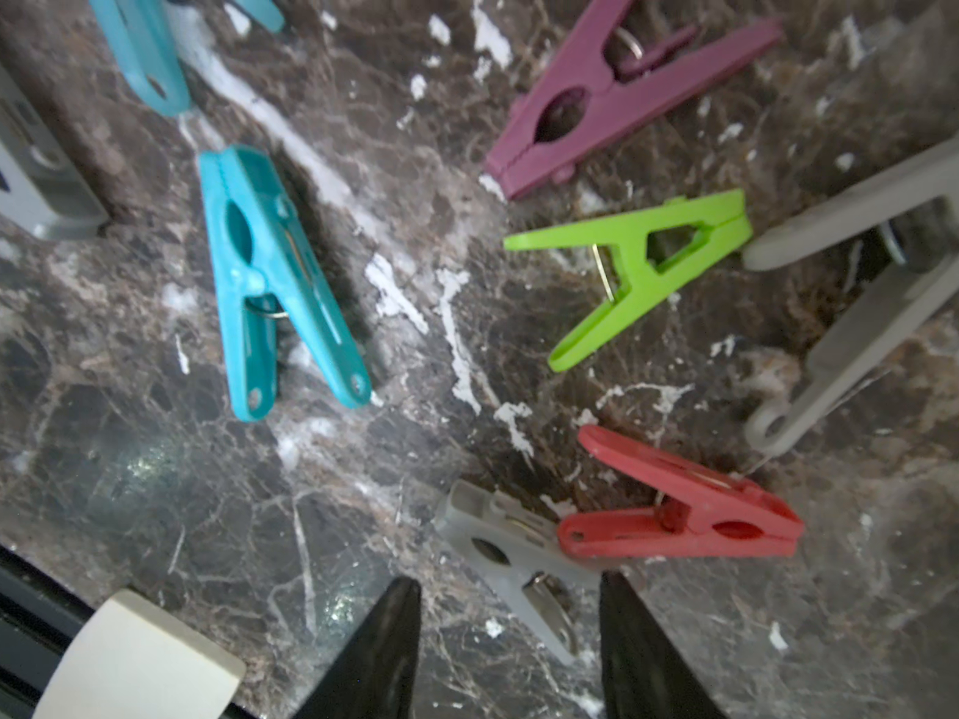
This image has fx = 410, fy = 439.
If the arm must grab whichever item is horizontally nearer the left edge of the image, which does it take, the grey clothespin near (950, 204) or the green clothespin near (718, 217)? The green clothespin
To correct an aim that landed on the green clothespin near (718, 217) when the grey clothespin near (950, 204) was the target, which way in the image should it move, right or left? Right
